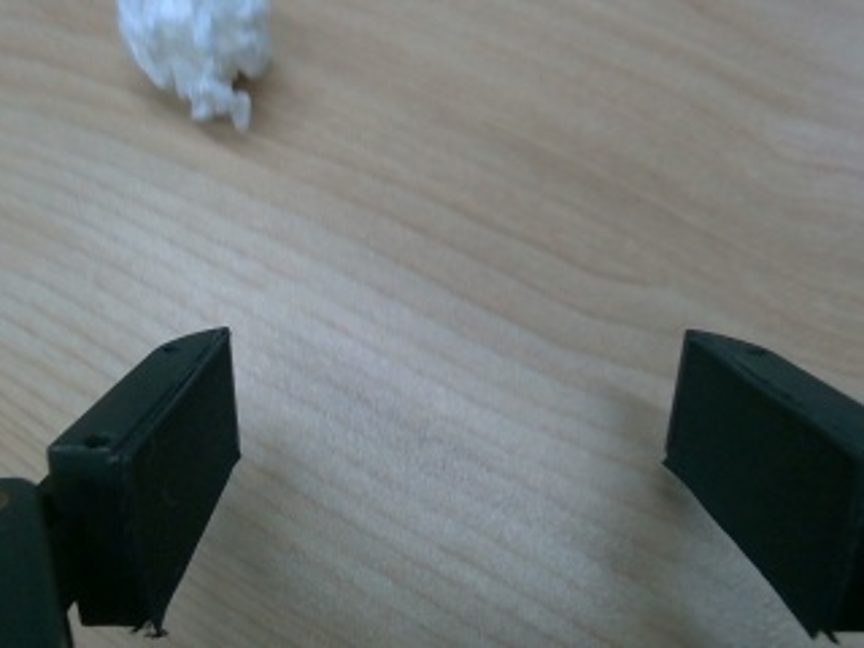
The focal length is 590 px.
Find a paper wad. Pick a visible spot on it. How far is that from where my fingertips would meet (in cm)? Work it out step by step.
Where the fingertips would meet: at (447, 357), depth ≈ 11.2 cm
Paper wad: at (198, 44), depth ≈ 13.4 cm
Ahead = object depth - fingertip depth = 13.4 - 11.2 = 2.2 cm
Right of the fingertips ≈ -5.5 cm
Down from the fingertips ≈ -7.0 cm
Total distance = √(ahead² + right² + down²) = √(2.2² + (-5.5)² + (-7.0)²) = 9.2 cm
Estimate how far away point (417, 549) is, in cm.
11.1
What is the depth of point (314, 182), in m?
0.144
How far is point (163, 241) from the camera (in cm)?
13.8
